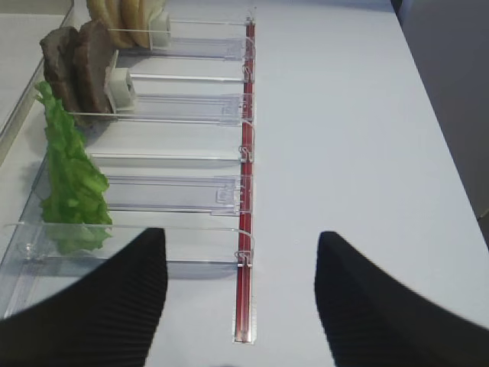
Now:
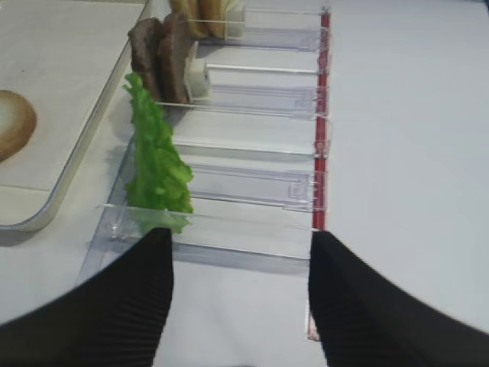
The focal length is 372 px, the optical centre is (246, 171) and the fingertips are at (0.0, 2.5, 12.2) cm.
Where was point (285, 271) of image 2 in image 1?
[211, 276]
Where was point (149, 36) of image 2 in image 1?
[63, 44]
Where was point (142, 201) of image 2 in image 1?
[57, 216]
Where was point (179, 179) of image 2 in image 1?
[94, 189]
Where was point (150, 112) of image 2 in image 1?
[60, 121]
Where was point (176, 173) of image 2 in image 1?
[91, 183]
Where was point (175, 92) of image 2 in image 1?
[94, 102]
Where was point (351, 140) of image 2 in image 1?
[275, 143]
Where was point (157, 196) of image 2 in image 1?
[70, 208]
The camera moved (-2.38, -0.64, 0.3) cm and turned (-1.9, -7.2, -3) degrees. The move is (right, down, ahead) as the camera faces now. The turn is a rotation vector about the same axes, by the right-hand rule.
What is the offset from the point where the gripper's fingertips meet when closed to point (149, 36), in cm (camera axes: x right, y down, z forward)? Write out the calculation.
In image 1: (63, 44)
Lens distortion: small
Without the rotation = (63, 44) rotated by (1.9, 7.2, 3) degrees = (123, 29)
Disparity in x = 123 - 149 = -26 px
Pixels from centre = 123 - 246 = -123 px
Depth = (focal length * move right - pixels from centre * move ahead) / disparity = (372 * (-2.38) - (-123) * 0.3) / (-26) = (-885.36 - (-36.9)) / (-26) = -848.46 / (-26) = 32.6 cm
Right of the camera = (x - centre x) * depth / focal length = (149 - 246) * 32.6 / 372 = -8.5 cm
Down from the camera = (y - centre y) * depth / focal length = (36 - 171) * 32.6 / 372 = -11.8 cm
Offset = (right, down, depth) - fingertips = (-8.5, -11.8, 32.6) - (0.0, 2.5, 12.2) = (-8.5, -14.3, 20.4) cm
If I closed now, would that point be between the fingertips? no
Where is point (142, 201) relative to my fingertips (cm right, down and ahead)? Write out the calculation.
In image 1: (57, 216)
Lens distortion: small, but the parallax is too slight for a reliable depth
Depth by eye ~ 29.7 cm
Right of the camera = (x - centre x) * depth / focal length = (142 - 246) * 29.7 / 372 = -8.3 cm
Down from the camera = (y - centre y) * depth / focal length = (201 - 171) * 29.7 / 372 = 2.4 cm
Offset = (right, down, depth) - fingertips = (-8.3, 2.4, 29.7) - (0.0, 2.5, 12.2) = (-8.3, -0.1, 17.5) cm
If I closed now, would that point be between the fingertips? no
